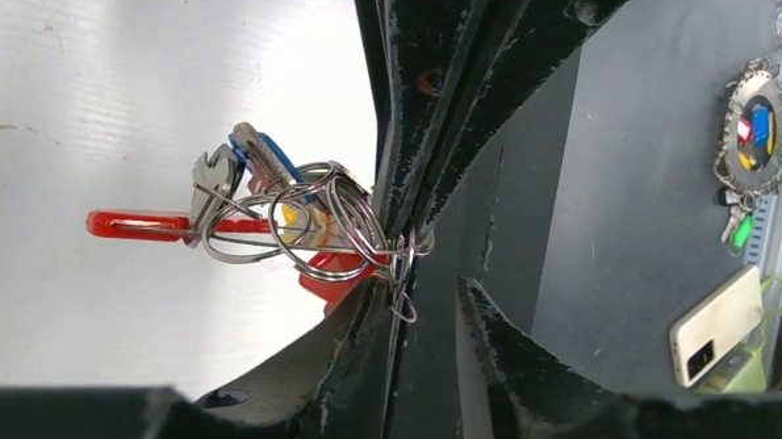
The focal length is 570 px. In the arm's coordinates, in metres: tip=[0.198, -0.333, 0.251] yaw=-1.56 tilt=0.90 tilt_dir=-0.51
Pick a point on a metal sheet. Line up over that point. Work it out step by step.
Metal sheet: pixel (93, 28)
Where the gripper would land: (222, 209)
Error right in the picture ≈ -0.063 m
Error up in the picture ≈ 0.100 m
Picture right, in the arm's axes = (cos(yaw), sin(yaw)) = (cos(-1.56), sin(-1.56)) = (0.011, -1.000)
Picture up, in the arm's axes = (-sin(yaw), cos(yaw)) = (1.000, 0.011)
Move = error right × picture right + error up × picture up = -0.063 × (0.011, -1.000) + 0.100 × (1.000, 0.011) = (0.099, 0.064) m
Goal = tip + move = (0.198, -0.333) + (0.099, 0.064) = (0.297, -0.269) m
Distance to move = √(0.099² + 0.064²) = 0.118 m
Already lined up (within 0.02 m)? 0.118 ≥ 0.02, so no
